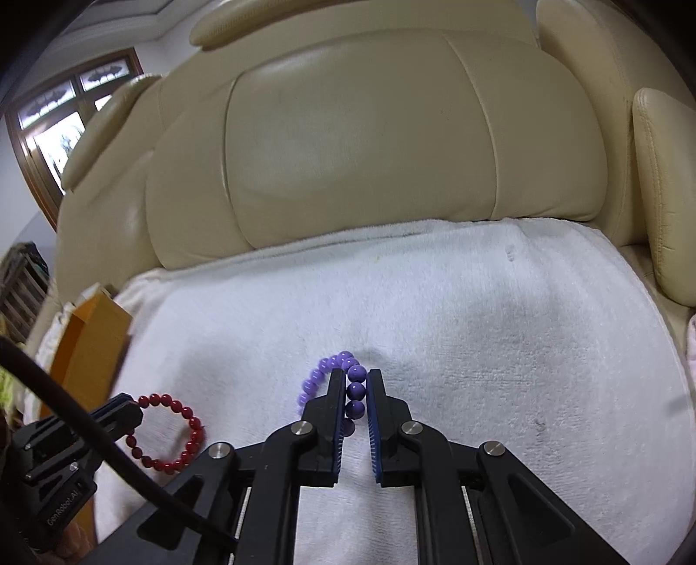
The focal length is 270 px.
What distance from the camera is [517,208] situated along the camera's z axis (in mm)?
225

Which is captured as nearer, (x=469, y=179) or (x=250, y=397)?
(x=250, y=397)

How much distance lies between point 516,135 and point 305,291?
26.3 centimetres

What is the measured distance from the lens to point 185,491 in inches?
1.93

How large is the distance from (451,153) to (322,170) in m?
0.125

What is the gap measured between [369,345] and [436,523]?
13.4cm

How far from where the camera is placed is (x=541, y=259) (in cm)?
18.3

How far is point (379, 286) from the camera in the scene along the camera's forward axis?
209 millimetres

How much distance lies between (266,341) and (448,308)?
137 mm

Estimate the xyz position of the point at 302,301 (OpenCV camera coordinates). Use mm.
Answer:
(-41, -4, 220)

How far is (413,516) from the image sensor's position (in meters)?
0.100

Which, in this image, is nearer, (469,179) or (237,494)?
(237,494)

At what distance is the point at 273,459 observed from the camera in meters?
0.065

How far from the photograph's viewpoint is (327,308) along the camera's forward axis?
0.679 ft

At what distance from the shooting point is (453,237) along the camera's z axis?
0.222m

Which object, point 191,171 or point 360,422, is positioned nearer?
point 360,422

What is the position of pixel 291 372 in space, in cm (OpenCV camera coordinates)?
(-4.1, 4.4, 17.6)
